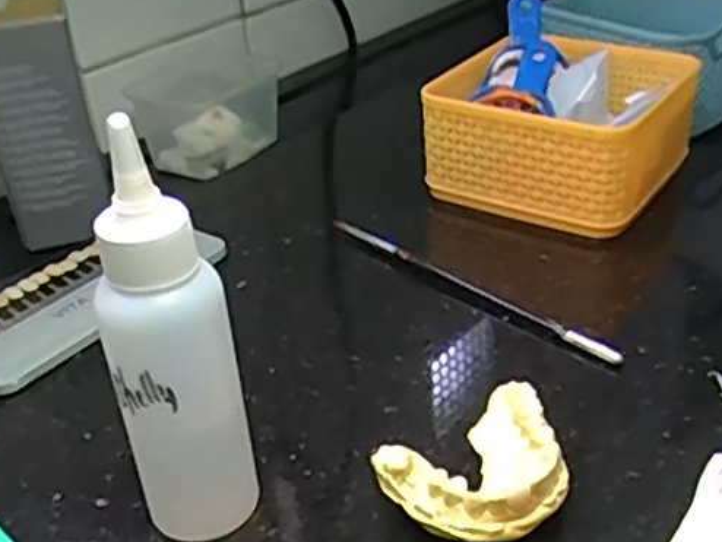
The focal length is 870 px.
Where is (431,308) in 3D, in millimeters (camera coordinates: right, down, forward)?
(35, 19, 424)

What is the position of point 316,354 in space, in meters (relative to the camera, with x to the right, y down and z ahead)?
(-0.020, 0.038, 0.400)

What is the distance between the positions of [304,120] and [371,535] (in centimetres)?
54.4

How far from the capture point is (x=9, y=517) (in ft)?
1.082

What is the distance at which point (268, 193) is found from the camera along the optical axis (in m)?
0.791

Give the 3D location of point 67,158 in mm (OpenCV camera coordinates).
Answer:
(-168, -64, 514)

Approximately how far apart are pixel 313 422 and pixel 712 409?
6.49 inches

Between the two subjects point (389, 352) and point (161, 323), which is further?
point (389, 352)

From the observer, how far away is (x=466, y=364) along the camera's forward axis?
378 mm

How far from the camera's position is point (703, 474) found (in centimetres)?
31.0

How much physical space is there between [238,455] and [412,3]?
3.279 ft

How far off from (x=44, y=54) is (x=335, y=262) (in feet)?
0.625

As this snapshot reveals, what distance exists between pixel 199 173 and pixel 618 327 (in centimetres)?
32.6

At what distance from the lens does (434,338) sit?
0.401 meters

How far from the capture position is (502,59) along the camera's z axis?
54.9cm

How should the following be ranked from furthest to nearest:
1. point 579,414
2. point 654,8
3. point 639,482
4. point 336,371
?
1. point 654,8
2. point 336,371
3. point 579,414
4. point 639,482

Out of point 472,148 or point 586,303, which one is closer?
point 586,303

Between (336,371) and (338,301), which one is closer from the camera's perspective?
(336,371)

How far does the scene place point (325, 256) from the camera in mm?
477

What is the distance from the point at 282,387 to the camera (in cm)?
38.1

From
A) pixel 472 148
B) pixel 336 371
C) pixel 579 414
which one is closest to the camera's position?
pixel 579 414

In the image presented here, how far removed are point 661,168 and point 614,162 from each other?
0.236 feet

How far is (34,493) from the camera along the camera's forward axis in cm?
33.9
